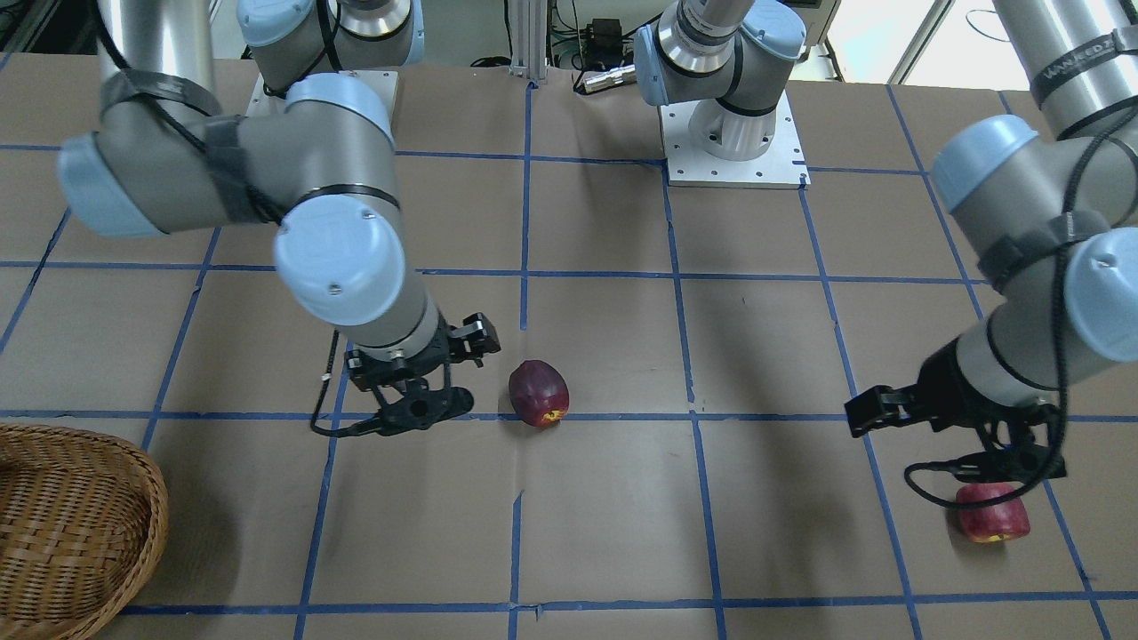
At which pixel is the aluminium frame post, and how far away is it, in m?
(528, 17), 1.087 m
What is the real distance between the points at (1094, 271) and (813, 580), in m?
0.514
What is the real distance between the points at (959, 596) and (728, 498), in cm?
29.9
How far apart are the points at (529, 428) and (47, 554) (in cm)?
57.8
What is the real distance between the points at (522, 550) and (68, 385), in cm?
65.8
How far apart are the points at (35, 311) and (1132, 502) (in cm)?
155.4
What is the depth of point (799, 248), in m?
1.026
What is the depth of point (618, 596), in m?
0.744
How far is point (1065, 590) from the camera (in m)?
0.771
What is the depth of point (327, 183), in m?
0.433
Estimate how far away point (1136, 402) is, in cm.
90.3
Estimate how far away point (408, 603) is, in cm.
73.1
